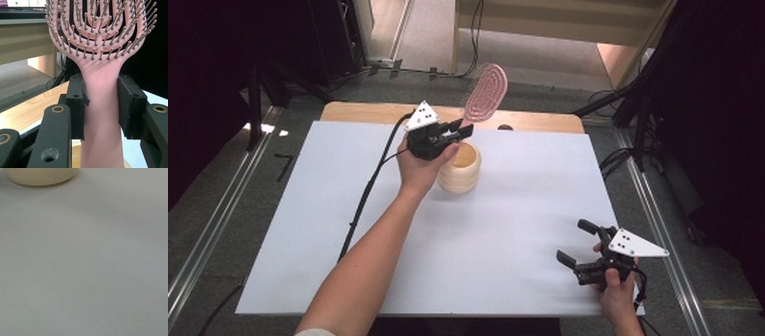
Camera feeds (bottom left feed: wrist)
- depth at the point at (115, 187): 13.2 inches
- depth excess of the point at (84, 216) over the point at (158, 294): 3.4 inches
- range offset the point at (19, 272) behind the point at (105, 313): 1.2 inches
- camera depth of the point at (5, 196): 12.5 inches
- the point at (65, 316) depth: 7.0 inches
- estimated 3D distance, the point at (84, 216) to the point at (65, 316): 5.1 inches
